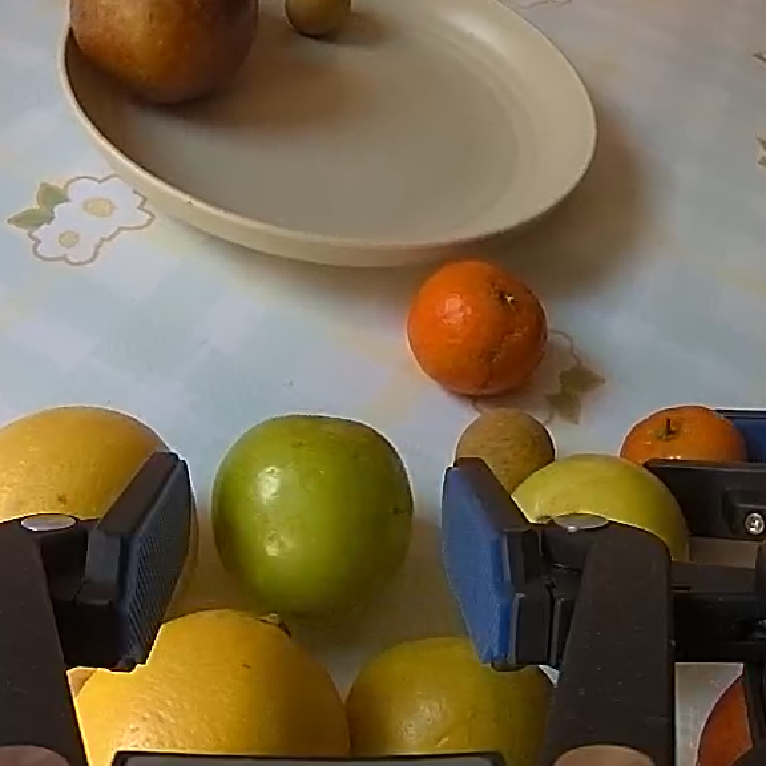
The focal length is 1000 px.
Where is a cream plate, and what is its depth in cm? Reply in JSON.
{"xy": [422, 132], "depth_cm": 37.2}
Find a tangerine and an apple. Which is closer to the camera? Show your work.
Tangerine: at (474, 325), depth ≈ 26.9 cm
Apple: at (164, 0), depth ≈ 32.0 cm
Depths: 26.9 < 32.0
Closer: tangerine
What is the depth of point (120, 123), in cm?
33.6
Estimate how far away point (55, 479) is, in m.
0.18
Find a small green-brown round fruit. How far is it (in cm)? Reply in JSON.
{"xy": [318, 0], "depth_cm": 40.1}
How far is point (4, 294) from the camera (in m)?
0.29
